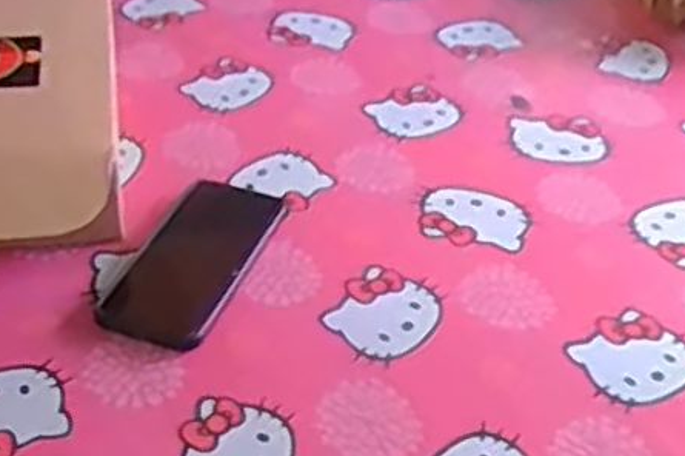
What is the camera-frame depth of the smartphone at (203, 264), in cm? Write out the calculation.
Edges: (236, 186), (135, 340)
Physical size parallel to the image plane ≈ 12.8 cm
Size in pixels = √((236 − 135)² + (340 − 186)²) = 184 px
Focal length ≈ 1000 px
Depth = focal length × physical size ÷ size in pixels = 1000 × 12.8 ÷ 184 = 69.6 cm
